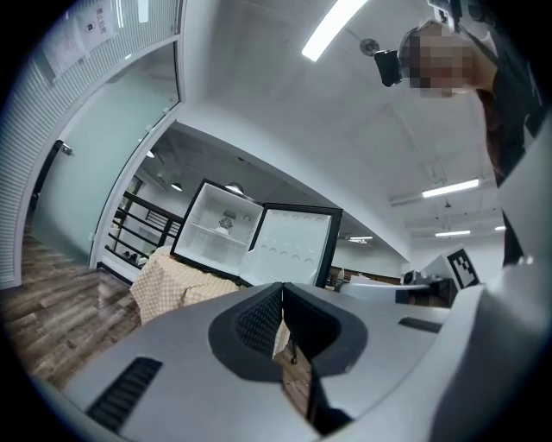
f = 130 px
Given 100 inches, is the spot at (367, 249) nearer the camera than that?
Nope.

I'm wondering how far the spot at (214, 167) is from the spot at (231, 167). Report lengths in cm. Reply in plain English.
The spot at (214, 167) lies at a distance from the spot at (231, 167) of about 59.2 centimeters.

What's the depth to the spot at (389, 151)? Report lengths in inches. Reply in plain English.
In this image, the depth of the spot at (389, 151) is roughly 88.2 inches.

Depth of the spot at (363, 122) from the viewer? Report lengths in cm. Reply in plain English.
The estimated depth of the spot at (363, 122) from the camera is 196.5 centimeters.

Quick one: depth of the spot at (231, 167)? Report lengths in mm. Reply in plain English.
The spot at (231, 167) sits 3357 millimeters from the camera.

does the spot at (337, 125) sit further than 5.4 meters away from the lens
Nope.

